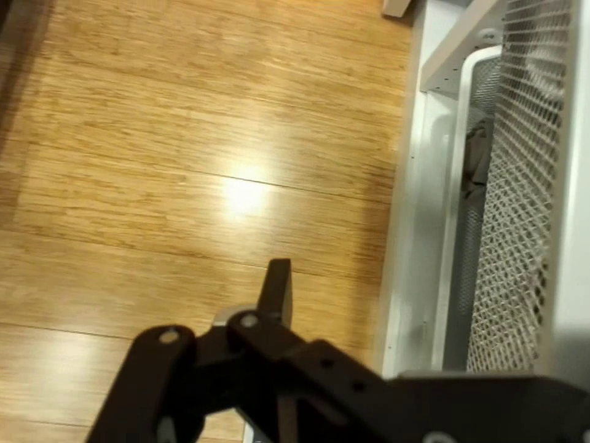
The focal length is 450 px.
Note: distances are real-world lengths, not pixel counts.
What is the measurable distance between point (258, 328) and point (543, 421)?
0.07m

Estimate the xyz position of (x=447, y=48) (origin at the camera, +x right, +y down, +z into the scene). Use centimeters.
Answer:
(20.1, -22.8, 58.2)

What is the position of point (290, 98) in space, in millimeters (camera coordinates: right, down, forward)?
(-7, -207, 763)

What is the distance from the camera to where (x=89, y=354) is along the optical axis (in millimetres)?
714

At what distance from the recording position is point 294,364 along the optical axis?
0.09m

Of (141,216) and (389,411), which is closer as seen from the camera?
(389,411)

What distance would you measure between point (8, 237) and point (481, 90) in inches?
28.06

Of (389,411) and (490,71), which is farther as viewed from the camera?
(490,71)

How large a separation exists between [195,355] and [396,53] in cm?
77.4

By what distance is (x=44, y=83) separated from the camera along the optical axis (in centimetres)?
73.7

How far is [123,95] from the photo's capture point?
74.5 centimetres

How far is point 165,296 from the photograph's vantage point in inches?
28.61

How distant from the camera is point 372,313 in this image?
0.74m

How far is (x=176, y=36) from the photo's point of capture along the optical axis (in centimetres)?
75.9

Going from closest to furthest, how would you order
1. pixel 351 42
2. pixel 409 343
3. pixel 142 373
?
pixel 142 373, pixel 409 343, pixel 351 42

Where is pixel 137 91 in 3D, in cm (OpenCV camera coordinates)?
(-25.1, -20.9, 74.7)

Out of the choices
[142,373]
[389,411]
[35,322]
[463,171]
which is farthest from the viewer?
[35,322]

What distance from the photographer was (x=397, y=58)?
78.2 centimetres

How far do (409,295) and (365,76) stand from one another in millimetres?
380

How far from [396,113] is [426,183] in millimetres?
160

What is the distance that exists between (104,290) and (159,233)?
12.0cm

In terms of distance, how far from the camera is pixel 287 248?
74.4cm

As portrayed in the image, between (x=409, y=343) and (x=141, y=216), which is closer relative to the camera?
(x=409, y=343)
